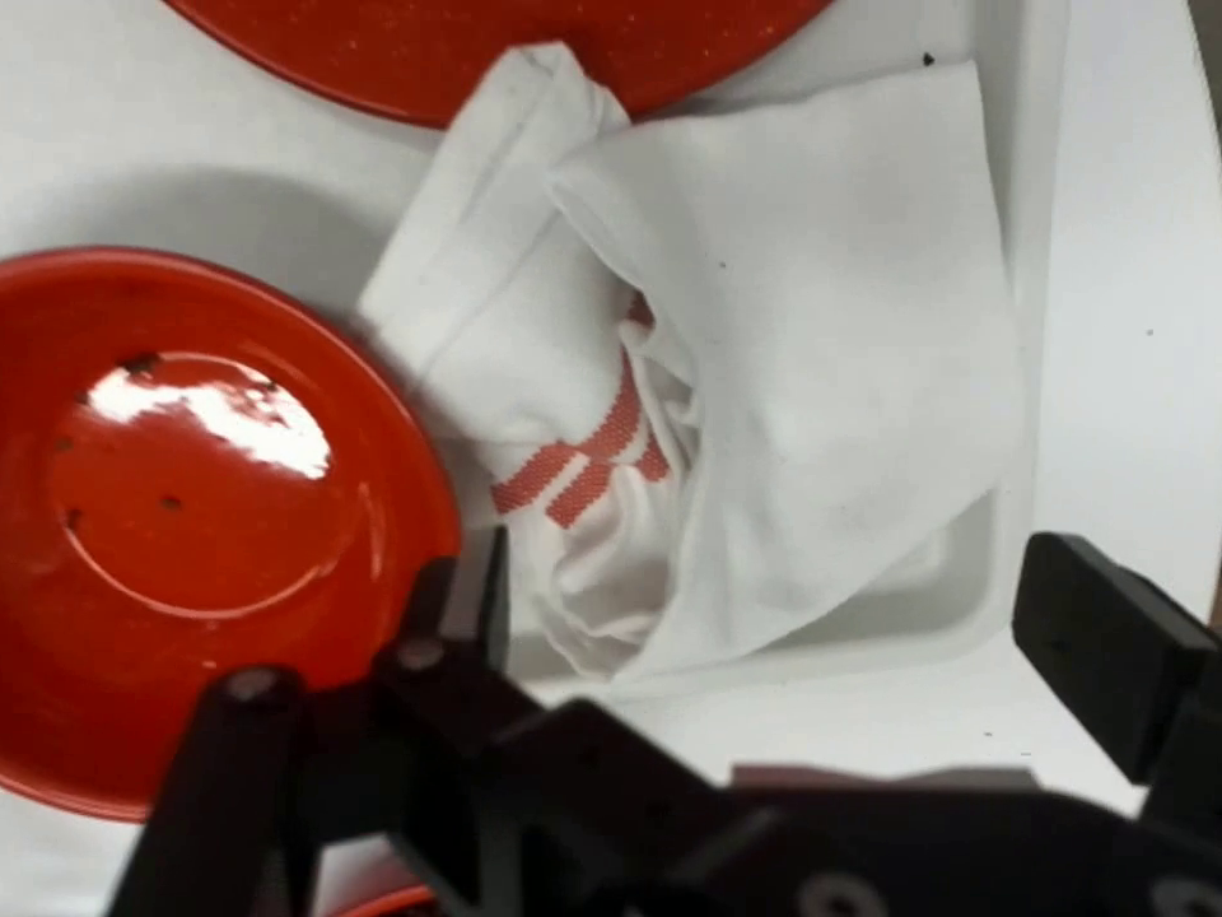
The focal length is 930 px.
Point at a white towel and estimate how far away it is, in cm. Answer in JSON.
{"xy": [744, 424], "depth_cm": 26.7}
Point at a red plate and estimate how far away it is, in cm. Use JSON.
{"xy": [393, 55], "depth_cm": 24.5}
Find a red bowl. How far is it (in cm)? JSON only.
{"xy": [127, 498], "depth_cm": 29.5}
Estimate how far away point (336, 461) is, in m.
0.29
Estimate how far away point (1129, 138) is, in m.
0.29
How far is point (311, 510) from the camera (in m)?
0.30
